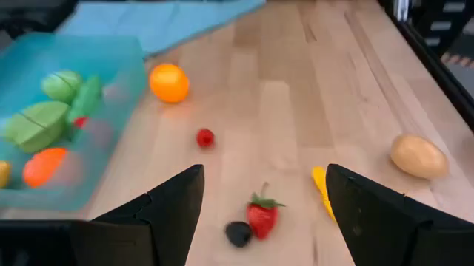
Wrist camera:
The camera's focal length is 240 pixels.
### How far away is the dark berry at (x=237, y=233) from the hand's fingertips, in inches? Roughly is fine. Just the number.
6

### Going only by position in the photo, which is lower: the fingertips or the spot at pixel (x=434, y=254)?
the spot at pixel (x=434, y=254)

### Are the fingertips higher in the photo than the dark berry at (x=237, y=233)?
yes

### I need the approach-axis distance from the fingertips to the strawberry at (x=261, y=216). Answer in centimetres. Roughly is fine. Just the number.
9

